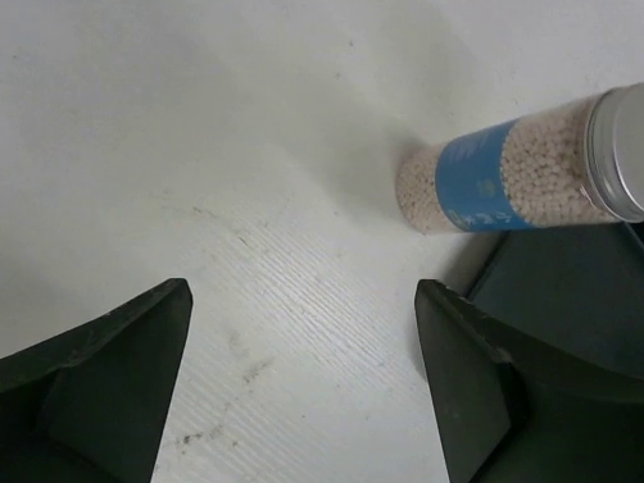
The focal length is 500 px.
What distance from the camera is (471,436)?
3.82 inches

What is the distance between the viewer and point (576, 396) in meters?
0.06

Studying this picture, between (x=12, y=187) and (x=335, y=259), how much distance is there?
0.17 m

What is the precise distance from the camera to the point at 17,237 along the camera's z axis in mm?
231

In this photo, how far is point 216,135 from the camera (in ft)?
0.90

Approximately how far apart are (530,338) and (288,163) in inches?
8.47

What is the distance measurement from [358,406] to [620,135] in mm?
206

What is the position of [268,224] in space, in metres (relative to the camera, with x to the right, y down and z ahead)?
(-0.030, -0.010, 0.286)

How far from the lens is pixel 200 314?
0.878ft

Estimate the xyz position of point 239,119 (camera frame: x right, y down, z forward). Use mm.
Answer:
(-47, -69, 281)

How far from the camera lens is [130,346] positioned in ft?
0.35

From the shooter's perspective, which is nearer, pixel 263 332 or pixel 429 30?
pixel 263 332

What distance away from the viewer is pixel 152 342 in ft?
0.39

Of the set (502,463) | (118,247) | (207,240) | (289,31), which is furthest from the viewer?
(289,31)

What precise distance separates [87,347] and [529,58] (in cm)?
39.0

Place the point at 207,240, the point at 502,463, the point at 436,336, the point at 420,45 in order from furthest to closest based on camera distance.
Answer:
1. the point at 420,45
2. the point at 207,240
3. the point at 436,336
4. the point at 502,463

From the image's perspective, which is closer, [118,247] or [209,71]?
[118,247]

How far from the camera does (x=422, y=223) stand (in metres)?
0.32

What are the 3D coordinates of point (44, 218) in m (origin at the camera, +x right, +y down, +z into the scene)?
(-0.133, -0.011, 0.236)

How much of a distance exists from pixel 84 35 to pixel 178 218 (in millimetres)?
103

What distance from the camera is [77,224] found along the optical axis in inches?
9.55

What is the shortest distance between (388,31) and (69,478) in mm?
314

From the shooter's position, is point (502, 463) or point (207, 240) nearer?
point (502, 463)
